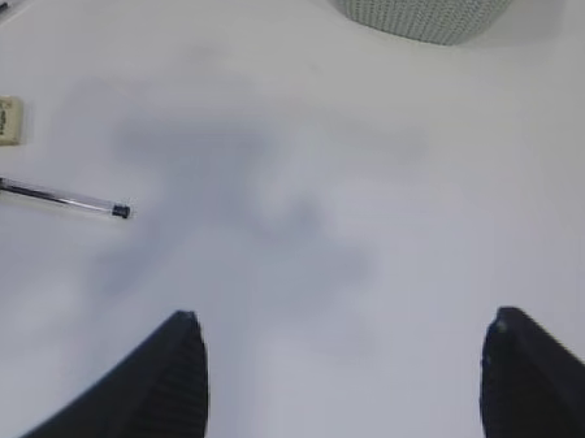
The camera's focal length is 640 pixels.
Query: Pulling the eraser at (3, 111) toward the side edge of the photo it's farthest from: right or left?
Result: right
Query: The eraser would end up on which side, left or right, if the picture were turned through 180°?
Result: right
